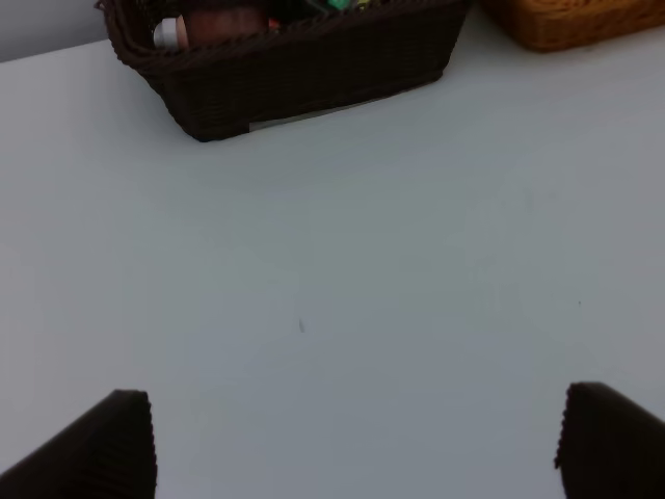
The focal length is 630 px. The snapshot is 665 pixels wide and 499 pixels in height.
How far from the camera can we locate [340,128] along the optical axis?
1.798 ft

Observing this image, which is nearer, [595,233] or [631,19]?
[595,233]

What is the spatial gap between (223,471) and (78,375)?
0.400ft

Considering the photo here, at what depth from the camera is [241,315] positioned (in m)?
0.445

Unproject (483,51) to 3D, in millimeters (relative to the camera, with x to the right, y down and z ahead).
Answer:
(143, -182, 597)

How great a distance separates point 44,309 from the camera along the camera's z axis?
456mm

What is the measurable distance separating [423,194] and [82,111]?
31.7cm

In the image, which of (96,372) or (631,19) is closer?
(96,372)

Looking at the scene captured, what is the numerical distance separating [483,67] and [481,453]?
0.357m

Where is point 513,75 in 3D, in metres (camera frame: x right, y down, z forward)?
(0.165, -0.154, 0.576)

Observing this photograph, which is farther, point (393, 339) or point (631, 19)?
point (631, 19)

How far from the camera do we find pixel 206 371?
0.421m

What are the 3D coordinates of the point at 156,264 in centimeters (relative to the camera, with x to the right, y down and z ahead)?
(-13.0, 1.4, 47.4)

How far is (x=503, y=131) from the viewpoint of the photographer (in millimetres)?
536

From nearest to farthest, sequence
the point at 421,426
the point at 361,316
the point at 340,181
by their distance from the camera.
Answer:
1. the point at 421,426
2. the point at 361,316
3. the point at 340,181

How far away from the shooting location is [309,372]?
416 millimetres

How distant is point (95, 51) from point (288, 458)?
0.450 meters

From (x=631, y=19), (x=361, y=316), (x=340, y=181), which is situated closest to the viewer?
(x=361, y=316)

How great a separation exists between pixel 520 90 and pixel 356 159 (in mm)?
164

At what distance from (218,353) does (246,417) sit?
0.050m

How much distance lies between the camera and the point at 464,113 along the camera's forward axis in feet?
1.807

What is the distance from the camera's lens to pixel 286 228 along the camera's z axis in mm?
488

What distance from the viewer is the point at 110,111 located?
0.574m
